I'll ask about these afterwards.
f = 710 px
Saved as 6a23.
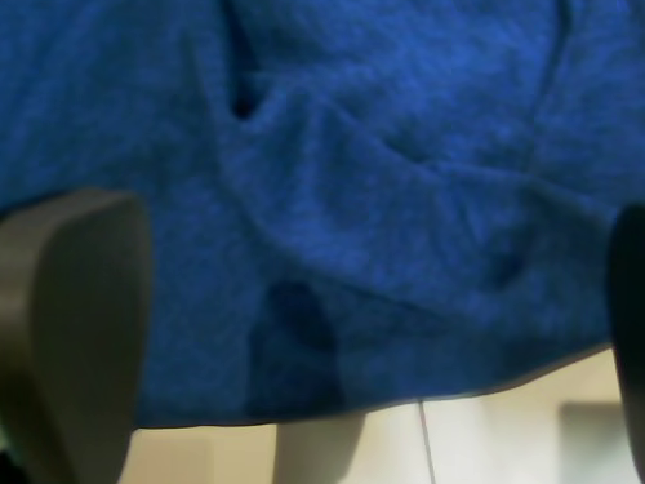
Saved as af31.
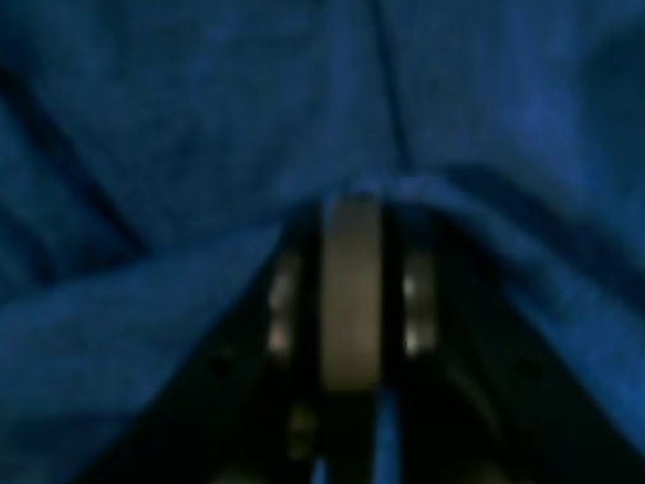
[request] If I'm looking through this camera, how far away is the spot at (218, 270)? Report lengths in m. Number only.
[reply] 0.147
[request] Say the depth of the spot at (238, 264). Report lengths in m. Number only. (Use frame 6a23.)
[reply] 0.184
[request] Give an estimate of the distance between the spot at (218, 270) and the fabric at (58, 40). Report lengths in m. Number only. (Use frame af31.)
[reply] 0.053
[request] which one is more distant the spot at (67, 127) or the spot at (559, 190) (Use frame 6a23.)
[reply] spot at (67, 127)
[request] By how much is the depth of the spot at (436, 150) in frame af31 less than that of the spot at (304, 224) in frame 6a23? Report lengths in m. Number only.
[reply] 0.044
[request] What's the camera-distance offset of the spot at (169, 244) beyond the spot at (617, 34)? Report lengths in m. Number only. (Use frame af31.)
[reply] 0.042
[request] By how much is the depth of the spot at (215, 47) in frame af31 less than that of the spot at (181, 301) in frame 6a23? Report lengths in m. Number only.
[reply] 0.053
